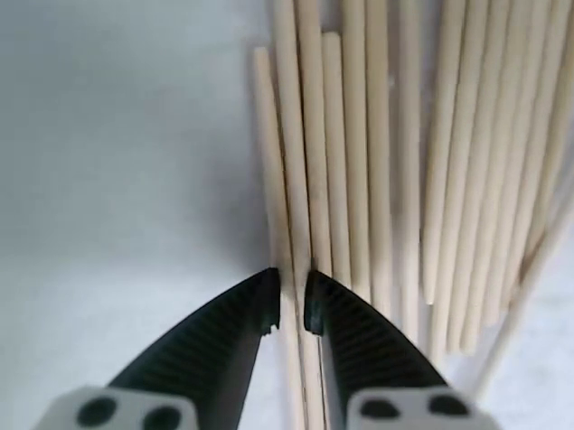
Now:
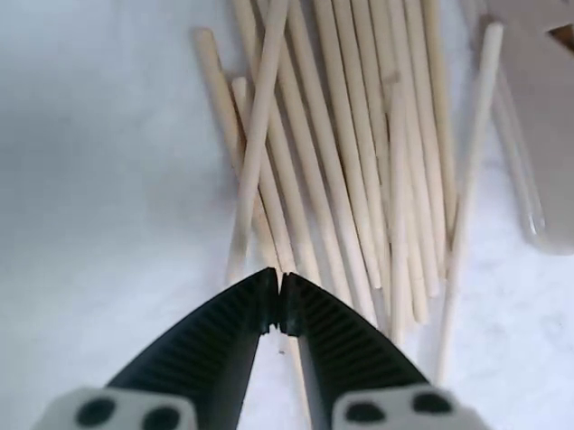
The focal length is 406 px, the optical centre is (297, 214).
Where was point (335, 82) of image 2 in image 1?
[444, 65]
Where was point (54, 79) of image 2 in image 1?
out of view
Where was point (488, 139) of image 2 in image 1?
out of view
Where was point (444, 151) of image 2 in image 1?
[546, 168]
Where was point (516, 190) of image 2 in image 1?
out of view
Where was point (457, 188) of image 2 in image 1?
[549, 213]
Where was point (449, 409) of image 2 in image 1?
on the gripper
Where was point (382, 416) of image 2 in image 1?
on the gripper
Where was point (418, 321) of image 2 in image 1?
[467, 349]
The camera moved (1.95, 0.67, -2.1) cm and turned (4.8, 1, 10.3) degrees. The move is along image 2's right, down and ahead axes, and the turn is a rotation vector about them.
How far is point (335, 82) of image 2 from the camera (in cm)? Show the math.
Match in image 1: (444, 65)
Lens distortion: small
Corrected for the turn = (444, 65) rotated by (-4.8, -1, -10.3) degrees = (407, 81)
Parallax in x = 407 - 335 = 72 px
Pixels from centre = 407 - 297 = 110 px
Depth = (focal length * move right - pixels from centre * move ahead) / parallax = (406 * 1.95 - 110 * (-2.1)) / 72 = (791.7 - (-231)) / 72 = 1022.7 / 72 = 14.2 cm
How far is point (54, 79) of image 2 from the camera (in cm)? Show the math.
Match in image 1: out of view, so can't triangulate
Depth ≈ 12.8 cm
